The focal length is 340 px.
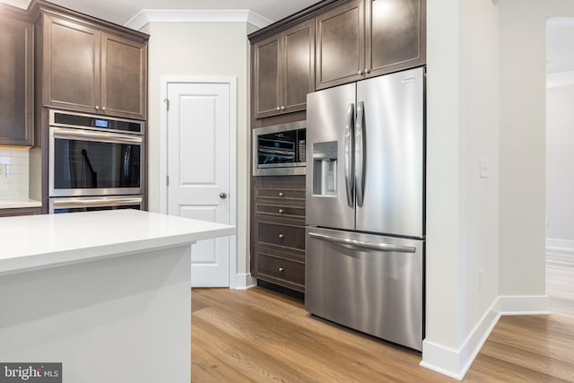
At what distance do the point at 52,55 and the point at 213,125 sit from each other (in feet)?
4.82

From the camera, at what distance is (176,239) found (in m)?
1.16

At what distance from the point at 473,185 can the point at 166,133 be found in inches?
108

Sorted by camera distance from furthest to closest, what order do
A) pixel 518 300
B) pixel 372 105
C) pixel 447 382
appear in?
pixel 518 300 → pixel 372 105 → pixel 447 382

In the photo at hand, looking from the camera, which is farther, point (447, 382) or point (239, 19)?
point (239, 19)

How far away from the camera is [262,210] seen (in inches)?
133

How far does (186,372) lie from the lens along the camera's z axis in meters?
1.40

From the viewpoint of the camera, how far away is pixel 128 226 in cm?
133

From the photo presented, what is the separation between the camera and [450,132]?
1.89 m

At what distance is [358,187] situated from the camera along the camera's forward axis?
7.57 feet

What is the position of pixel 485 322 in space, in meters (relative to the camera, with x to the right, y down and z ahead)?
(1.41, 0.93, 2.39)

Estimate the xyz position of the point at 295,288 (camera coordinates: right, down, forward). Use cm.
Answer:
(8, 87, 301)

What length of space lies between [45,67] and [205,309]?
8.09ft

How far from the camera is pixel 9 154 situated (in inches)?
123

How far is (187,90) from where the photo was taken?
3398 millimetres

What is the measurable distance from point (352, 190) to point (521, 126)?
169 cm

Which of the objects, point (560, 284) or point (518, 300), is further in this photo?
point (560, 284)

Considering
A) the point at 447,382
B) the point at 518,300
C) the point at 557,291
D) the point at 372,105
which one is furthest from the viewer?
the point at 557,291

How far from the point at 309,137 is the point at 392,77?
785 mm

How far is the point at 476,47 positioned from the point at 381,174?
1021 millimetres

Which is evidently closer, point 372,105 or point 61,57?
point 372,105

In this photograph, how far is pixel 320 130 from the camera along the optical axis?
2.60 metres

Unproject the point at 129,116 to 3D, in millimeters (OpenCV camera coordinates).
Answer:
(-1561, -747, 3338)
